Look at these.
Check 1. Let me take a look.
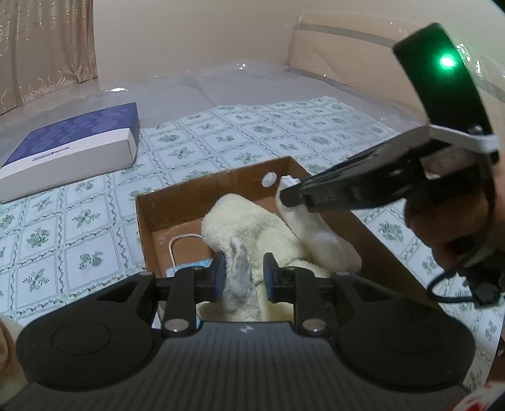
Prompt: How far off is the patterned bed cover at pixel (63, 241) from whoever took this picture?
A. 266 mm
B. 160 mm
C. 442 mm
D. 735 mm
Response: A. 266 mm

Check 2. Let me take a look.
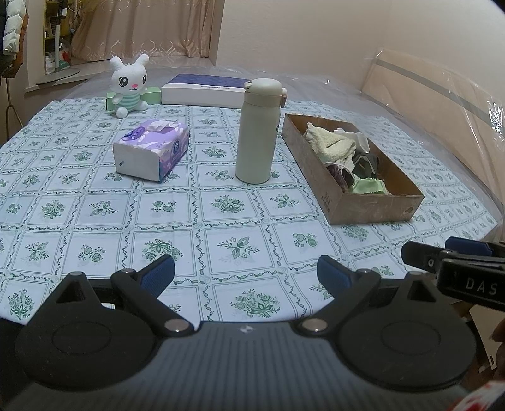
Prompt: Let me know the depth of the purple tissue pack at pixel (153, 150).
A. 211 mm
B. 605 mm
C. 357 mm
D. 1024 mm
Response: C. 357 mm

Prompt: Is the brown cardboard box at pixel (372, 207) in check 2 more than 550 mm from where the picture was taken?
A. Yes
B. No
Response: B. No

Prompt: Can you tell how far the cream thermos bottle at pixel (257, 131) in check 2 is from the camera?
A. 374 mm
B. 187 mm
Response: A. 374 mm

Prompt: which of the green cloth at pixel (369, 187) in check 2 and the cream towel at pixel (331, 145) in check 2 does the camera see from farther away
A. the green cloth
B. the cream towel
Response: B. the cream towel

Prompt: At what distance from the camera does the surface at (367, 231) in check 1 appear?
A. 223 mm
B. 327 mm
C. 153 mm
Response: A. 223 mm

